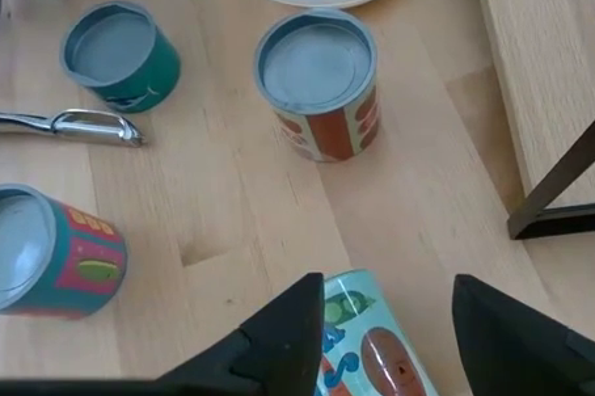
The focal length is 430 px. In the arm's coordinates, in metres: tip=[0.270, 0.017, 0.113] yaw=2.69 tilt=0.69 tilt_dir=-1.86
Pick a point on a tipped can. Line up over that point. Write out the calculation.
Tipped can: pixel (379, 375)
Going straight down, the gripper lands at: (402, 321)
Error right in the picture ~ -0.009 m
Error up in the picture ~ -0.022 m
Picture right, in the arm's axes = (cos(yaw), sin(yaw)) = (cos(2.69), sin(2.69)) = (-0.900, 0.436)
Picture up, in the arm's axes = (-sin(yaw), cos(yaw)) = (-0.436, -0.900)
Move = error right * picture right + error up * picture up = -0.009 * (-0.900, 0.436) + (-0.022) * (-0.436, -0.900) = (0.018, 0.016) m
Goal = tip + move = (0.270, 0.017) + (0.018, 0.016) = (0.288, 0.033) m
Distance to move = sqrt(0.018**2 + 0.016**2) = 0.024 m
Lined up already (within 0.02 m)? 0.024 >= 0.02, so no
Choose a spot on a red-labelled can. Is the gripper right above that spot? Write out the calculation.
Red-labelled can: pixel (317, 80)
Going straight down, the gripper lands at: (402, 321)
Error right in the picture ~ -0.037 m
Error up in the picture ~ 0.119 m
Picture right, in the arm's axes = (cos(yaw), sin(yaw)) = (cos(2.69), sin(2.69)) = (-0.900, 0.436)
Picture up, in the arm's axes = (-sin(yaw), cos(yaw)) = (-0.436, -0.900)
Move = error right * picture right + error up * picture up = -0.037 * (-0.900, 0.436) + 0.119 * (-0.436, -0.900) = (-0.019, -0.123) m
Goal = tip + move = (0.270, 0.017) + (-0.019, -0.123) = (0.251, -0.106) m
Distance to move = sqrt((-0.019)**2 + (-0.123)**2) = 0.124 m
Lined up (within 0.02 m)? 0.124 >= 0.02, so no
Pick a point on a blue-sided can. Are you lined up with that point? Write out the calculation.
Blue-sided can: pixel (25, 251)
Going straight down, the gripper lands at: (402, 321)
Error right in the picture ~ -0.184 m
Error up in the picture ~ 0.035 m
Picture right, in the arm's axes = (cos(yaw), sin(yaw)) = (cos(2.69), sin(2.69)) = (-0.900, 0.436)
Picture up, in the arm's axes = (-sin(yaw), cos(yaw)) = (-0.436, -0.900)
Move = error right * picture right + error up * picture up = -0.184 * (-0.900, 0.436) + 0.035 * (-0.436, -0.900) = (0.150, -0.112) m
Goal = tip + move = (0.270, 0.017) + (0.150, -0.112) = (0.420, -0.095) m
Distance to move = sqrt(0.150**2 + (-0.112)**2) = 0.187 m
Lined up (within 0.02 m)? 0.187 >= 0.02, so no
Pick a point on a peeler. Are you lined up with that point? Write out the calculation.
Peeler: pixel (45, 122)
Going straight down, the gripper lands at: (402, 321)
Error right in the picture ~ -0.225 m
Error up in the picture ~ 0.130 m
Picture right, in the arm's axes = (cos(yaw), sin(yaw)) = (cos(2.69), sin(2.69)) = (-0.900, 0.436)
Picture up, in the arm's axes = (-sin(yaw), cos(yaw)) = (-0.436, -0.900)
Move = error right * picture right + error up * picture up = -0.225 * (-0.900, 0.436) + 0.130 * (-0.436, -0.900) = (0.146, -0.215) m
Goal = tip + move = (0.270, 0.017) + (0.146, -0.215) = (0.416, -0.198) m
Distance to move = sqrt(0.146**2 + (-0.215)**2) = 0.260 m
Lined up (within 0.02 m)? 0.260 >= 0.02, so no
